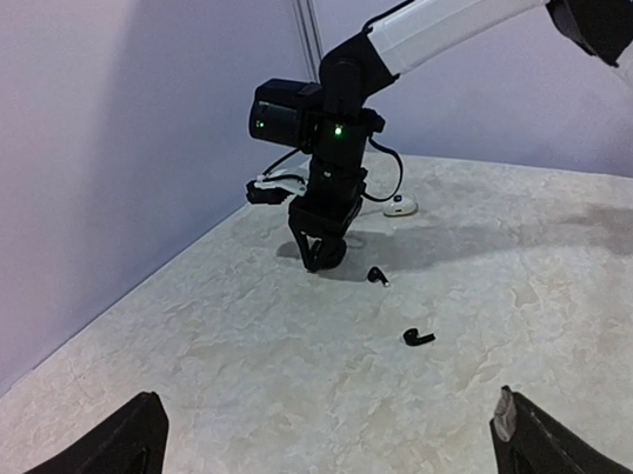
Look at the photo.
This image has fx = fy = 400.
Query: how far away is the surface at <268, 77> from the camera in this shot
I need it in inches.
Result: 29.6 in
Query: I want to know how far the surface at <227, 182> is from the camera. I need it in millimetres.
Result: 720 mm
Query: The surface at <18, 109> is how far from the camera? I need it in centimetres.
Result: 40.5 cm
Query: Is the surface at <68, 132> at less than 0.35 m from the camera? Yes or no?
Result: no
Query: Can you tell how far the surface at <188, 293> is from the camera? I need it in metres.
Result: 0.538 m
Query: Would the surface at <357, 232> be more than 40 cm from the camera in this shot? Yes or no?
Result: yes
